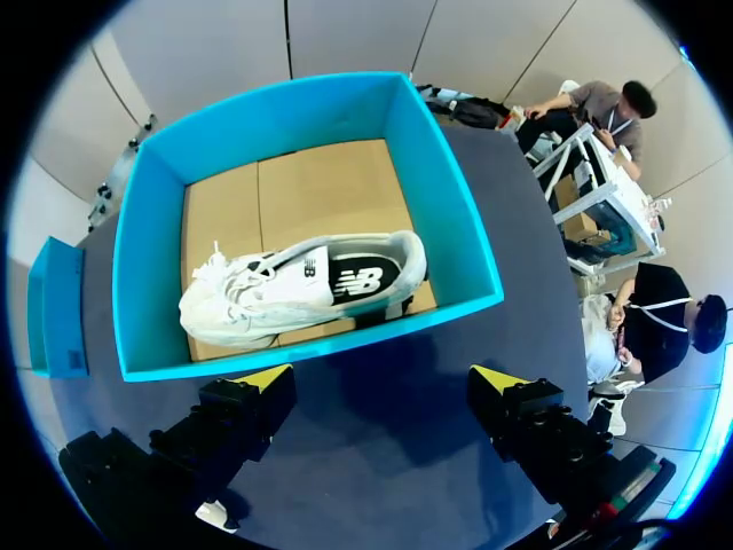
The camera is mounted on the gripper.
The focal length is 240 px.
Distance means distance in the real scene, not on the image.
1. The spot at [218, 107] and the spot at [463, 327]: distance?
Roughly 43.8 cm
2. The spot at [315, 330] is how far from the spot at [281, 311]?
Roughly 11.1 cm
3. Distance, the spot at [307, 132] to the spot at [347, 134]?
Roughly 6.4 cm
4. Is the spot at [218, 107] less than 8 cm from the camera?
No
5. How far off is the spot at [376, 220] from whoever took this picture?
Roughly 32.5 cm
6. From where this photo was taken, how far away is the spot at [307, 132]?
Roughly 29.1 cm
7. i need the depth for the spot at [463, 327]
Roughly 32.1 cm
8. Estimate depth: the spot at [281, 311].
Roughly 18.4 cm
